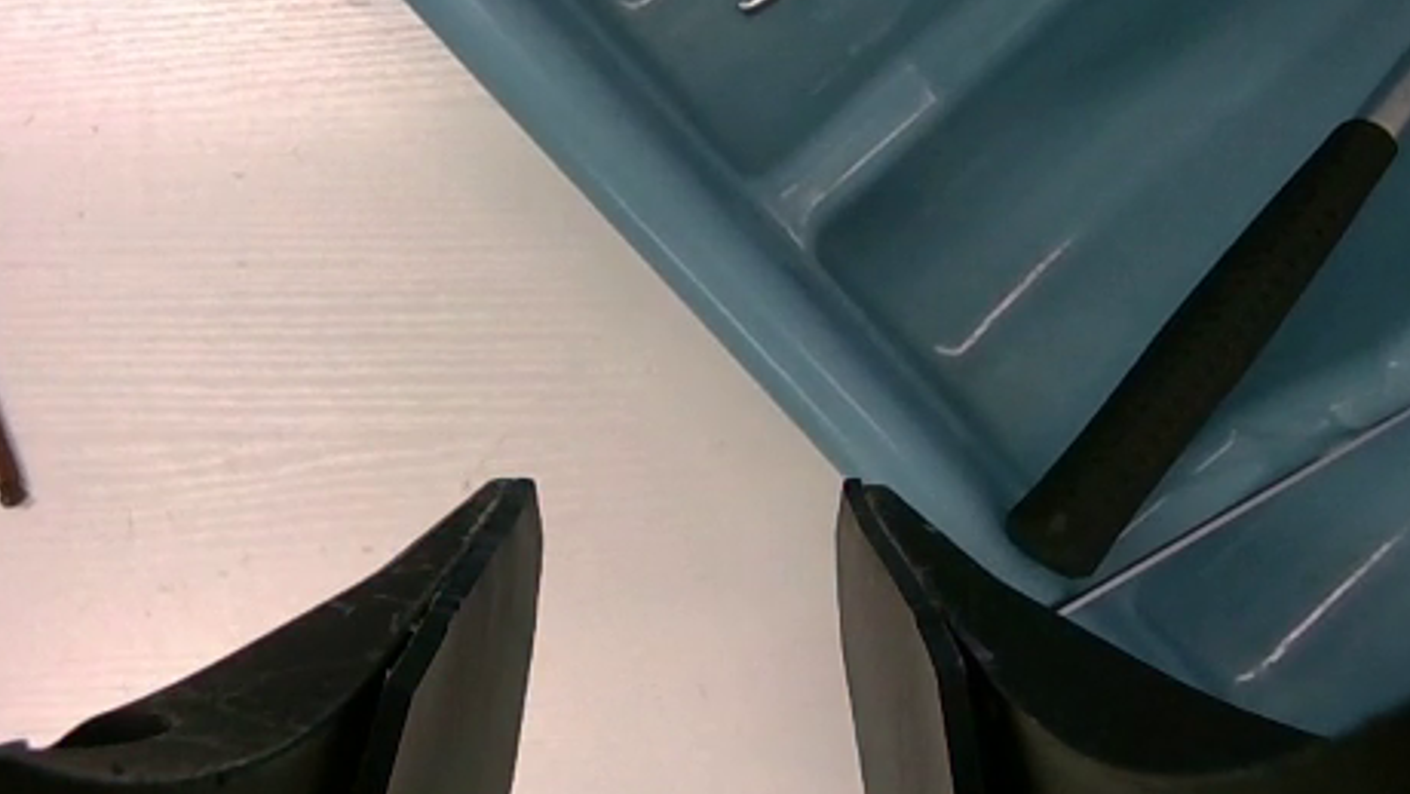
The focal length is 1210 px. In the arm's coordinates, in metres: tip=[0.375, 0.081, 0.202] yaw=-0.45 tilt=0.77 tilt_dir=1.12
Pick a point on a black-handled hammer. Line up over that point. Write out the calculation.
Black-handled hammer: pixel (1307, 271)
Going straight down, the gripper lands at: (700, 351)
Gap right in the picture ≈ 0.135 m
Gap up in the picture ≈ 0.023 m
Picture right, in the arm's axes = (cos(yaw), sin(yaw)) = (cos(-0.45), sin(-0.45)) = (0.900, -0.435)
Picture up, in the arm's axes = (-sin(yaw), cos(yaw)) = (0.435, 0.900)
Move = gap right · picture right + gap up · picture up = 0.135 · (0.900, -0.435) + 0.023 · (0.435, 0.900) = (0.132, -0.038) m
Target = tip + move = (0.375, 0.081) + (0.132, -0.038) = (0.507, 0.043) m
Distance to move = √(0.132² + (-0.038)²) = 0.137 m
Lined up to begin with (within 0.02 m)? 0.137 ≥ 0.02, so no
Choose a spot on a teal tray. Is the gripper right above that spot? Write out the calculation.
Teal tray: pixel (629, 7)
Going straight down, the gripper lands at: (700, 351)
Gap right in the picture ≈ -0.018 m
Gap up in the picture ≈ 0.096 m
Picture right, in the arm's axes = (cos(yaw), sin(yaw)) = (cos(-0.45), sin(-0.45)) = (0.900, -0.435)
Picture up, in the arm's axes = (-sin(yaw), cos(yaw)) = (0.435, 0.900)
Move = gap right · picture right + gap up · picture up = -0.018 · (0.900, -0.435) + 0.096 · (0.435, 0.900) = (0.026, 0.094) m
Target = tip + move = (0.375, 0.081) + (0.026, 0.094) = (0.401, 0.175) m
Distance to move = √(0.026² + 0.094²) = 0.098 m
Lined up (within 0.02 m)? 0.098 ≥ 0.02, so no
